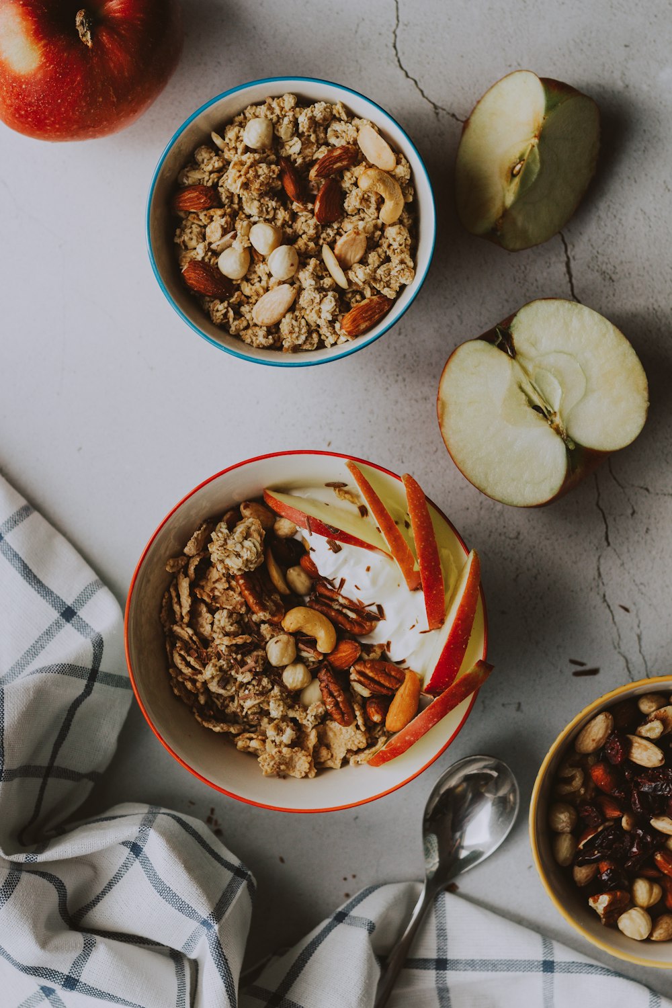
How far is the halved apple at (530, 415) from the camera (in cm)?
70.8
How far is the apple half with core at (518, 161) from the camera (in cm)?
71.6
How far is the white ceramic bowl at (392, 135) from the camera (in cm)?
70.0
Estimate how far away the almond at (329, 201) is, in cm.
70.1
